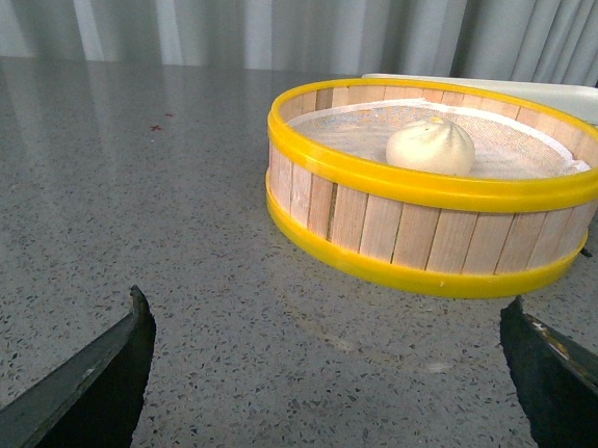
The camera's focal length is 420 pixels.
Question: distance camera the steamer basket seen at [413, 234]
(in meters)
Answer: I'd estimate 0.209m.

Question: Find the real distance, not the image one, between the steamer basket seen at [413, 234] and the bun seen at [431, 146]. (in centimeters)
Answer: About 8.7cm apart.

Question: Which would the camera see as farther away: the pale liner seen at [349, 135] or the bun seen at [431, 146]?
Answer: The pale liner is the more distant one.

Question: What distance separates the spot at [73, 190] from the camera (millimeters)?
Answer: Roughly 307mm.

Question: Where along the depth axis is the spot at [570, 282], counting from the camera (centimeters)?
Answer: 24.4cm or so.

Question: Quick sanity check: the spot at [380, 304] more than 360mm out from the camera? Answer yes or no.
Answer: no

